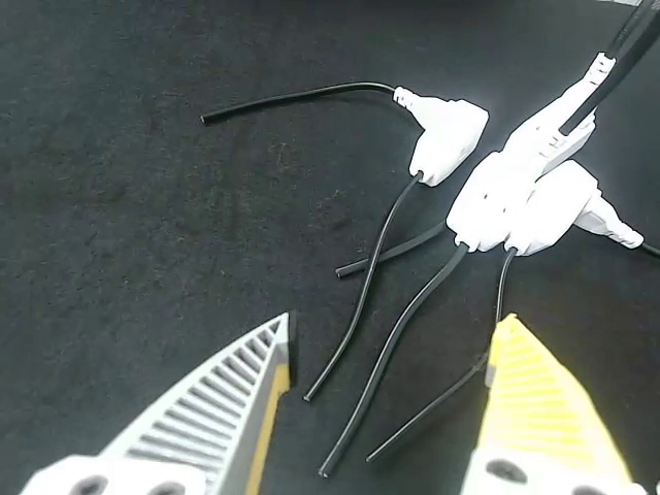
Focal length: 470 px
- Give the depth of the spot at (105,242) relative to the camera. In centimeters, please. Leave out the unit.
= 23.4
- Of the spot at (561,48) and the spot at (646,274), which lies nearer to the camera?
= spot at (646,274)
- Which is closest to the camera between the spot at (442,414) and the spot at (381,174)?
= spot at (442,414)
